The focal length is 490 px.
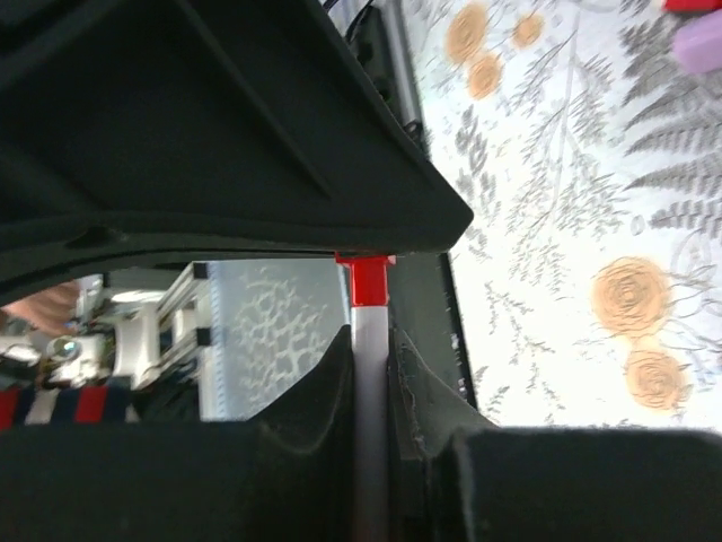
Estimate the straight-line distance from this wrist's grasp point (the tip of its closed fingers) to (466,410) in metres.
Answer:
0.067

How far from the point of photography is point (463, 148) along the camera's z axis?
337 mm

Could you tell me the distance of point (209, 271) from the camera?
779 millimetres

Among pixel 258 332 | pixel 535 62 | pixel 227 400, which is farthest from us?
pixel 227 400

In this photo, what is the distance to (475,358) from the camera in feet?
1.049

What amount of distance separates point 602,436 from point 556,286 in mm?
257

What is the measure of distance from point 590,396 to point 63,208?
0.837 ft

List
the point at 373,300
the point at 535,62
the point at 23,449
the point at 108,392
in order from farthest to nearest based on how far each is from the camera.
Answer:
the point at 108,392, the point at 535,62, the point at 373,300, the point at 23,449

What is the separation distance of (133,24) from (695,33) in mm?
223

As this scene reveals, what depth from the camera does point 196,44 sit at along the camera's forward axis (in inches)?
3.45

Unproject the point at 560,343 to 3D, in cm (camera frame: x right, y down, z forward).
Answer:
(11.2, 4.1, 26.9)

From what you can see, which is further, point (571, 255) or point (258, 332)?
point (258, 332)

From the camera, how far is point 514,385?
0.293m

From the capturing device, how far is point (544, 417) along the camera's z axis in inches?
10.83

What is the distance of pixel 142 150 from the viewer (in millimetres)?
88

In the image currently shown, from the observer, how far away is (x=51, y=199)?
7.5 centimetres

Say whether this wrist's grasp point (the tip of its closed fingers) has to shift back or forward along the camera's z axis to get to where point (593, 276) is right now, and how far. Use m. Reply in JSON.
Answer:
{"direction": "forward", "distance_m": 0.105}

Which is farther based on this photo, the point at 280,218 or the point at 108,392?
the point at 108,392

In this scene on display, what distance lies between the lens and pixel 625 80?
0.801 ft

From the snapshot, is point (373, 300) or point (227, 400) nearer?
point (373, 300)

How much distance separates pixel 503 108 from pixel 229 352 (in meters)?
0.516

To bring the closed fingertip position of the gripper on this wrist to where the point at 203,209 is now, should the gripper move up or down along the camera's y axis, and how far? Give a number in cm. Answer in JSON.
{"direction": "up", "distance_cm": 3.1}

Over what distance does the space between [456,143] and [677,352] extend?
0.195m

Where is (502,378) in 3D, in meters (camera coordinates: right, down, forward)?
(0.088, 0.067, 0.300)

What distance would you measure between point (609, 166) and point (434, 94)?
0.513ft

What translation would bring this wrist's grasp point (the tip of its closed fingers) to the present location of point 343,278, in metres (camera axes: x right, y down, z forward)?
(-0.020, -0.013, 0.302)

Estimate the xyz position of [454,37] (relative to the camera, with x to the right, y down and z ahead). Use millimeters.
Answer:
(67, -167, 349)
